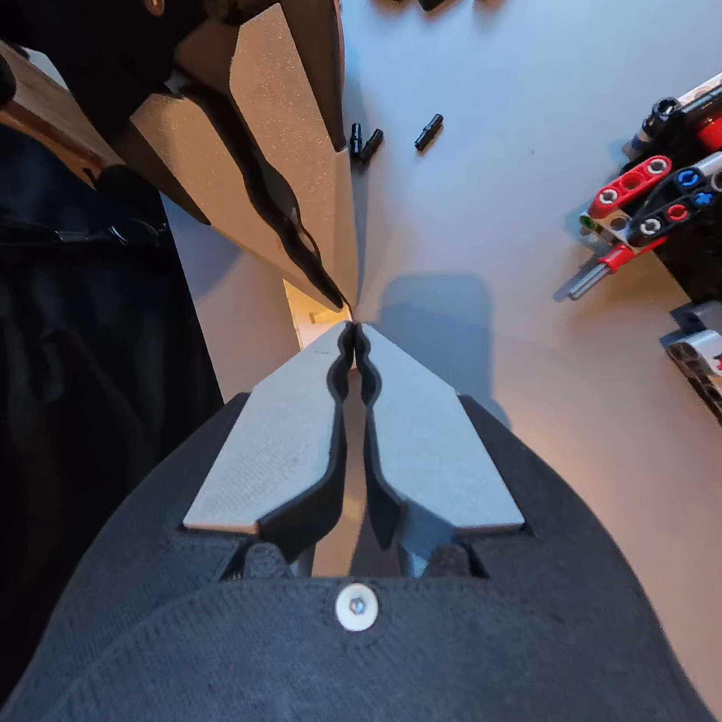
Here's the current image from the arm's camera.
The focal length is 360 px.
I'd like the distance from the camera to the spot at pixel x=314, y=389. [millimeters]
Approximately 97 millimeters.
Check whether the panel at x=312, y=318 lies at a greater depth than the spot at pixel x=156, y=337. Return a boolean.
False
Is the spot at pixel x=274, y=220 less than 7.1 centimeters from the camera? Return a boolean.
False
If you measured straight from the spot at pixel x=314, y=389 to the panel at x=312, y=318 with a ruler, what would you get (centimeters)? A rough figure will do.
Approximately 8 centimeters.
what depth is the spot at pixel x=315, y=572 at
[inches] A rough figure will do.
Approximately 6 inches.
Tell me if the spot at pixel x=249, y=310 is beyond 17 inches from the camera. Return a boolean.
False
